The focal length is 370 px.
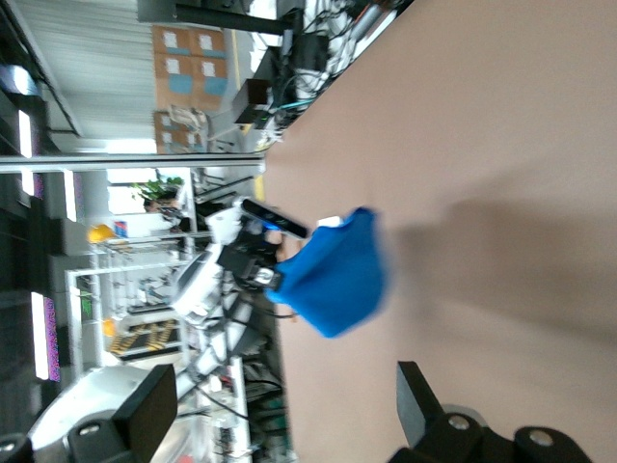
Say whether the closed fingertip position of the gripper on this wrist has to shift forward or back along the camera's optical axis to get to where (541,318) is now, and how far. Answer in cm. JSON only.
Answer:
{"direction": "forward", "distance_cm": 27.1}

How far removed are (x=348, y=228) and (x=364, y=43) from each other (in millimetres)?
467

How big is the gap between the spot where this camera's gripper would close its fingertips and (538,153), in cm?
40.5

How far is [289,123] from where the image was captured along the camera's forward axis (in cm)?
116.6

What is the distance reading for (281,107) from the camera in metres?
1.133

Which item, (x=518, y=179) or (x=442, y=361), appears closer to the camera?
(x=518, y=179)

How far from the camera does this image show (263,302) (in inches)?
22.97

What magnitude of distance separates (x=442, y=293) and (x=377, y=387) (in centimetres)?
31.6

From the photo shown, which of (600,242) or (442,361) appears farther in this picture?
(442,361)

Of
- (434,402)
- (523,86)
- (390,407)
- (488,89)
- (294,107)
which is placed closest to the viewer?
(434,402)

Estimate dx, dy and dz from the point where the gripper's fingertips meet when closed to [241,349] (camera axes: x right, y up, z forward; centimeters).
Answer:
(-10.2, -12.9, 44.0)

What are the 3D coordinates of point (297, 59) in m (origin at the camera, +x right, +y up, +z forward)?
(-0.037, 0.477, 1.021)

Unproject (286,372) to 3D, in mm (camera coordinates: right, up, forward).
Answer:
(-89, -516, 1375)

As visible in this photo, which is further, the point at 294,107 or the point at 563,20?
the point at 294,107

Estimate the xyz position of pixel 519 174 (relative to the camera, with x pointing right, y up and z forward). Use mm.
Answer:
(251, 71, 447)

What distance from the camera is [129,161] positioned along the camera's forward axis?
121.1cm

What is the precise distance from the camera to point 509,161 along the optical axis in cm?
45.8

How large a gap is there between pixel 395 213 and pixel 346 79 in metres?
0.334

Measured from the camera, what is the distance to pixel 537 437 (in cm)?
9.4

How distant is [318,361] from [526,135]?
0.844m

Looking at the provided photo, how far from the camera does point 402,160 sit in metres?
0.654

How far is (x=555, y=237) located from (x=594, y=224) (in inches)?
1.69

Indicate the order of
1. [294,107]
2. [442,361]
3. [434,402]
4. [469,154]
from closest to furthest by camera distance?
[434,402]
[469,154]
[442,361]
[294,107]

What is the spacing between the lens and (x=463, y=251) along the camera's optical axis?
0.540 meters

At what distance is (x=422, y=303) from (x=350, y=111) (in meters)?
0.430

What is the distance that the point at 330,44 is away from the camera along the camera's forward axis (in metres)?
0.871

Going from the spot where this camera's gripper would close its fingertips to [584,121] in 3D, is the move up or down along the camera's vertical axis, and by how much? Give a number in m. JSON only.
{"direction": "up", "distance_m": 0.174}
